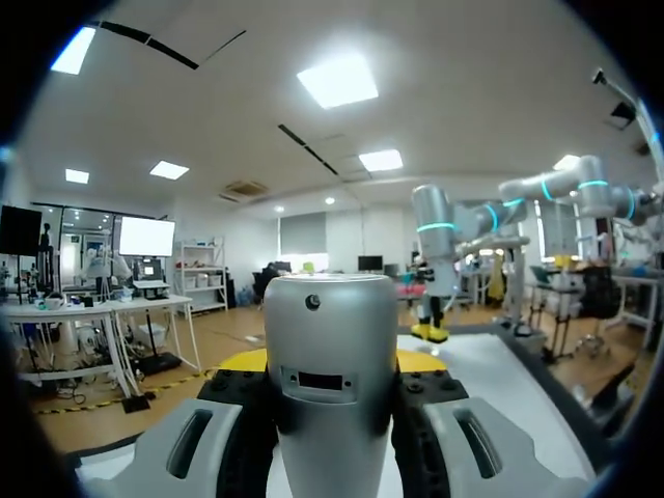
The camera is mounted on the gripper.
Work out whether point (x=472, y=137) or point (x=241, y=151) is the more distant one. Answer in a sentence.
Of point (x=472, y=137) and point (x=241, y=151), the one sitting further away is point (x=241, y=151).

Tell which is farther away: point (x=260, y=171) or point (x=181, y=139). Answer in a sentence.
In this photo, of point (x=260, y=171) and point (x=181, y=139), the more distant one is point (x=260, y=171).

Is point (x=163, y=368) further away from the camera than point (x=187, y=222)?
no

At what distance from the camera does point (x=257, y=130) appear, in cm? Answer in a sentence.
Looking through the camera, point (x=257, y=130) is about 223 cm away.

